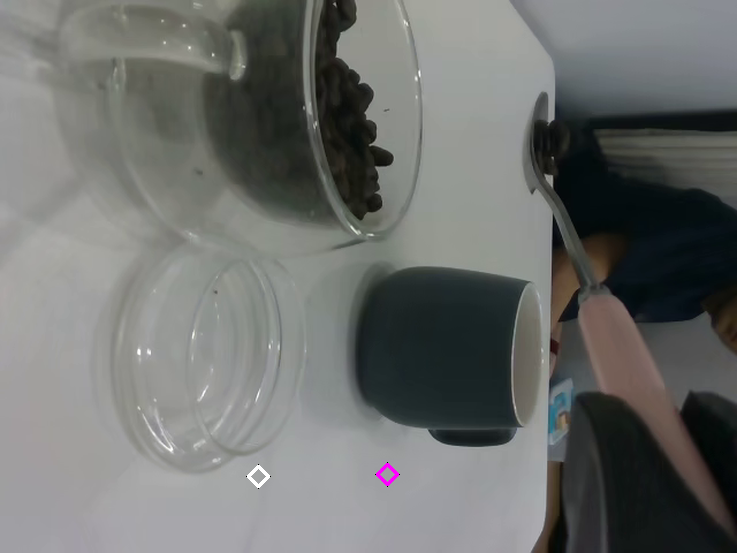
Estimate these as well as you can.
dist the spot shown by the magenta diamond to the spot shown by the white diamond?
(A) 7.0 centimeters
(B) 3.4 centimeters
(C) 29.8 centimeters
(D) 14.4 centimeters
D
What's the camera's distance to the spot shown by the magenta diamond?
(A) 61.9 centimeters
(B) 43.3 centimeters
B
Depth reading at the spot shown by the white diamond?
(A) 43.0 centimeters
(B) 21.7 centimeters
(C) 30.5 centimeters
C
